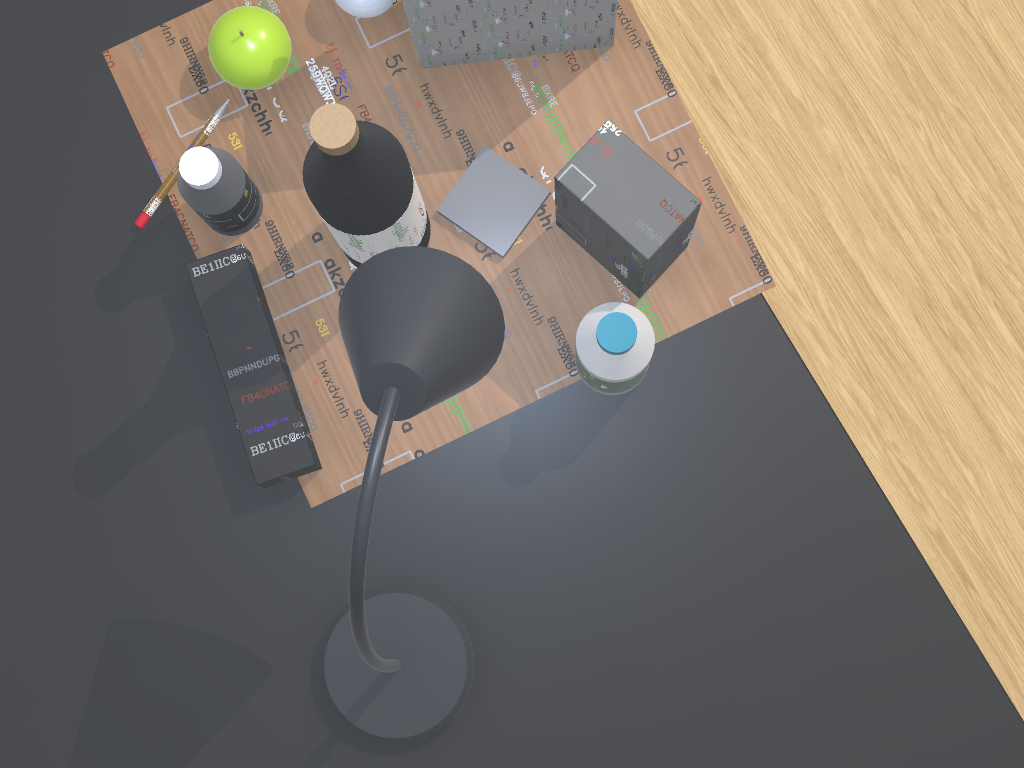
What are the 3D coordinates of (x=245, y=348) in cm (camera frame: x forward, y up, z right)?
(131.8, 2.8, -21.2)

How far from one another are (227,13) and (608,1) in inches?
12.25

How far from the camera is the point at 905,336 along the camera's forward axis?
2104 millimetres

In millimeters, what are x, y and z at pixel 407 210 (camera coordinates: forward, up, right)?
(1216, 127, -77)

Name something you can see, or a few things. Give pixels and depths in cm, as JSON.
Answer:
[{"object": "pen", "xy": [172, 175], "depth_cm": 136.9}, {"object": "box", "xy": [253, 366], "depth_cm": 131.6}]

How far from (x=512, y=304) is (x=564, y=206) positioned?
0.116m

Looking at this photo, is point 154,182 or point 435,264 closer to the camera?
point 435,264

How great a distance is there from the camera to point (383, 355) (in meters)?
0.980

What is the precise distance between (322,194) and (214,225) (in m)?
0.206

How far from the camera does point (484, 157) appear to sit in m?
1.361

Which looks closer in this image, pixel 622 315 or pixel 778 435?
pixel 622 315

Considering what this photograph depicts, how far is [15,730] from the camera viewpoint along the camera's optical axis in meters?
1.321

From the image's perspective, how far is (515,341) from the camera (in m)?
1.348

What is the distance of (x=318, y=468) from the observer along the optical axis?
1.330 metres

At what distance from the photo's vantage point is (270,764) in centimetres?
131.1

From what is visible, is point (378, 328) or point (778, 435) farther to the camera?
point (778, 435)

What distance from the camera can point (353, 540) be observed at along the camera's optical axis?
95.9 cm

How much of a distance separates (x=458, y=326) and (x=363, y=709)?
41.4 cm
